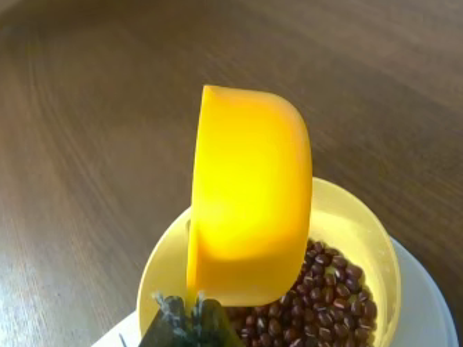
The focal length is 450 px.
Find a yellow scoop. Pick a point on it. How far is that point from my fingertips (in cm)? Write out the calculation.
Where the fingertips would meet: pixel (197, 321), depth ≈ 9.5 cm
Yellow scoop: pixel (252, 173), depth ≈ 11.2 cm
Forward = object depth - fingertip depth = 11.2 - 9.5 = 1.7 cm
Right of the fingertips ≈ 1.4 cm
Down from the fingertips ≈ -3.1 cm
Total distance = √(forward² + right² + down²) = √(1.7² + 1.4² + (-3.1)²) = 3.8 cm
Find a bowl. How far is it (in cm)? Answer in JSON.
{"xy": [344, 224], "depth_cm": 22.4}
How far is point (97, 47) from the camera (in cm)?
58.9
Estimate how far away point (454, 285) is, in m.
0.248
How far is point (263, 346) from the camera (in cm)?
21.6
